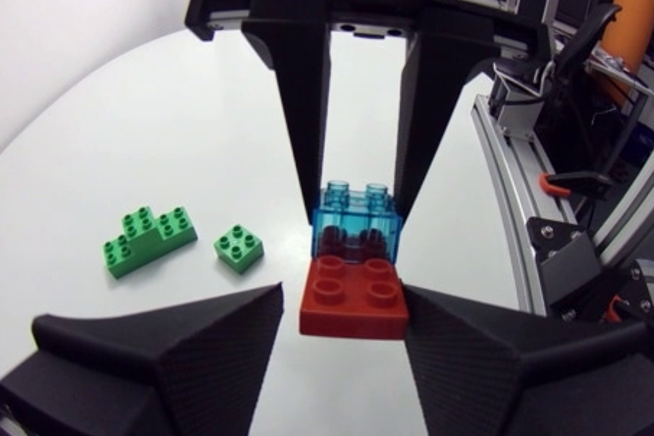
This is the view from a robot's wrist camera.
Q: Before I do anything, I need to know how wide the small green brick near [238, 246] is. Report lengths in centimeters. Round it.
A: about 3 cm
Q: Range to the small green brick near [238, 246] in centimeters? Round it.
A: about 27 cm
Q: Camera-to-translucent blue brick near [357, 220] range in centimeters? Round it.
A: about 12 cm
